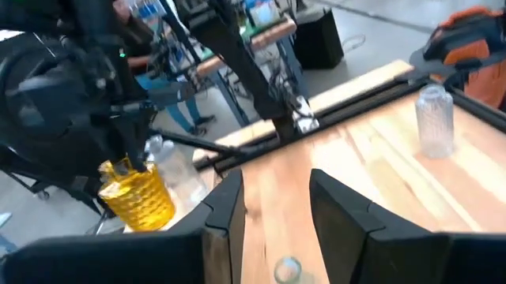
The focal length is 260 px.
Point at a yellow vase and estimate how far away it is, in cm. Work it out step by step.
Location: (134, 193)
Edges: (100, 195), (169, 195)
Size in the image = 169 − 100 = 69 px
Actual size ≈ 8.0 cm
Depth = focal length × actual size / size in the image = 260 × 8.0 / 69 = 30.1 cm
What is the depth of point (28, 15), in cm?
20.6
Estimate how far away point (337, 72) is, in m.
2.718
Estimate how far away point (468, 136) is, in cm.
48.9
